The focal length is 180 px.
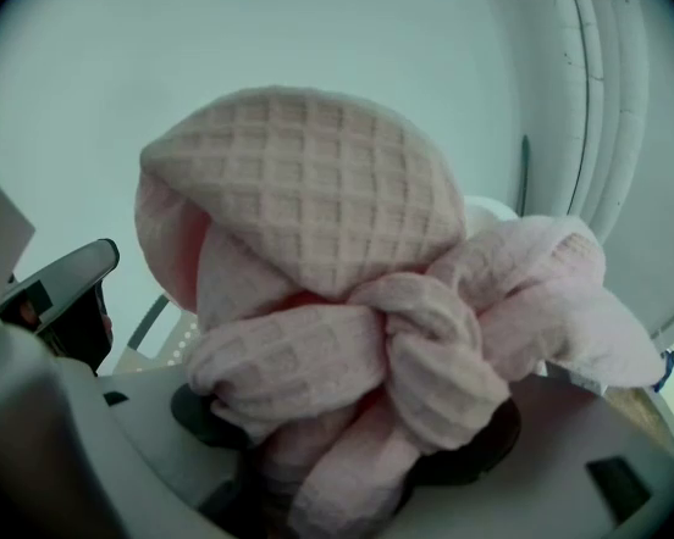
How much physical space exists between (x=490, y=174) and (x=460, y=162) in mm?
249

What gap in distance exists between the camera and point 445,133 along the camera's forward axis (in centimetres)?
44.8

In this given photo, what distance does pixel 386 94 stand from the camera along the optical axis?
345mm

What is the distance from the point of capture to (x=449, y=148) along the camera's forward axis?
1.584 feet

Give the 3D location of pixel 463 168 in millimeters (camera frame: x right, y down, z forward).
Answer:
(476, -371, 551)

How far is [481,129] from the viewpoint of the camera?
46.8 cm

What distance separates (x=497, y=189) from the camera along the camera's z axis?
68.5cm

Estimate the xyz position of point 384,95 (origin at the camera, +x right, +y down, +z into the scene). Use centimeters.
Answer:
(12.0, -43.9, 34.6)

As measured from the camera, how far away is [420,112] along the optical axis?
0.392 m

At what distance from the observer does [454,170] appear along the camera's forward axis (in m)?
0.548

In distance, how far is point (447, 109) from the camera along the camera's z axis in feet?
1.310

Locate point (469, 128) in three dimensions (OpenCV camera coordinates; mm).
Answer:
(468, -487, 455)

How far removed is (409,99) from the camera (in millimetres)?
363
